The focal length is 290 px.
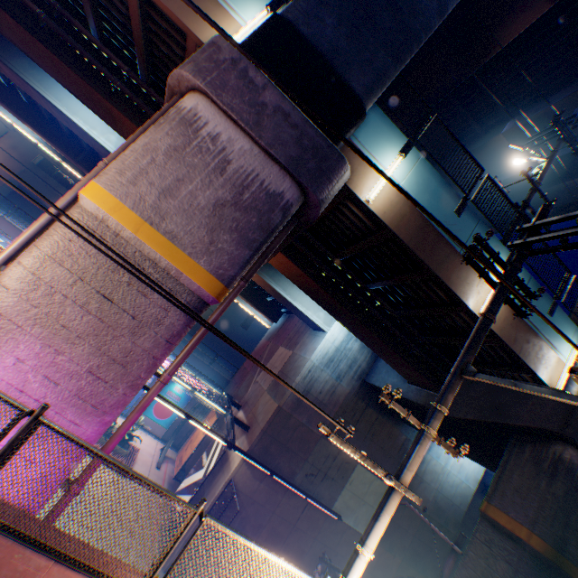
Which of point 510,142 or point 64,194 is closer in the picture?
point 510,142

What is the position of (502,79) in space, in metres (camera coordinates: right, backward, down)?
(12.83, -17.36, -12.61)

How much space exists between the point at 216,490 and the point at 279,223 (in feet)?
48.8

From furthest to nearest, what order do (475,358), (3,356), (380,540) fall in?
(380,540), (475,358), (3,356)

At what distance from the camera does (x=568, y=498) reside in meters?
8.57

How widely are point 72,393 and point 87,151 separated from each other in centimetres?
2592

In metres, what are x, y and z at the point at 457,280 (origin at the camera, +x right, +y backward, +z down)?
(5.11, -8.77, -0.26)

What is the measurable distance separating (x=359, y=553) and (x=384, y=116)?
9.73 meters

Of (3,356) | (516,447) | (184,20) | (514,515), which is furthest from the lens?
(516,447)

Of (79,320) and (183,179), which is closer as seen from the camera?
(79,320)

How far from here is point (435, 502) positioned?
18.5 metres

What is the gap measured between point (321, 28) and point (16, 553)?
10.9 metres

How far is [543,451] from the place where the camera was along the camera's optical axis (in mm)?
9000

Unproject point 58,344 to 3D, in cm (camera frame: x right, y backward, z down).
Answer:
(-400, -500, 96)

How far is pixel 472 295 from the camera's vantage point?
351 inches

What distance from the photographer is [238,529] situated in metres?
14.8

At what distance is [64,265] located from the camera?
201 inches

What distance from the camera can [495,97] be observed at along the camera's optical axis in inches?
720

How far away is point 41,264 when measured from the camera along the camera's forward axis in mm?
5008

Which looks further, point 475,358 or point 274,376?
point 475,358

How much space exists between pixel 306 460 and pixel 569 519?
10843 millimetres

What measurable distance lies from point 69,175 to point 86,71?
42.2 meters

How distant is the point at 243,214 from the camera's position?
6090 millimetres
